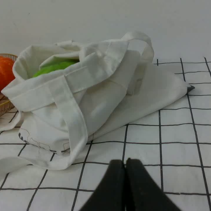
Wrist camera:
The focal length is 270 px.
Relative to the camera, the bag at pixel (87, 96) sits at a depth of 373mm.
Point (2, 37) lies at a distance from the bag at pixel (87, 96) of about 353mm.
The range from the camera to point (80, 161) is 352mm.
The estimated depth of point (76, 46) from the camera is 494mm.
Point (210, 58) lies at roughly 581mm from the camera.
